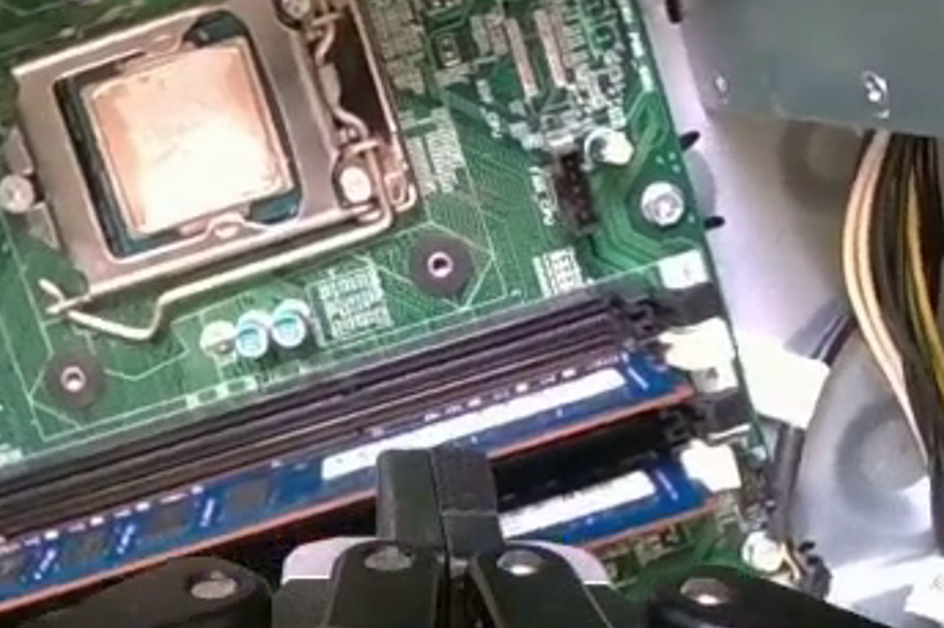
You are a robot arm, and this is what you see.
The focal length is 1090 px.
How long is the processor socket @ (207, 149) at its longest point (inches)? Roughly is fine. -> roughly 3 inches
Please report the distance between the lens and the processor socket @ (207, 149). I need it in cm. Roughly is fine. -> roughly 20 centimeters
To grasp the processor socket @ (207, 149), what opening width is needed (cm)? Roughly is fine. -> roughly 5 centimeters
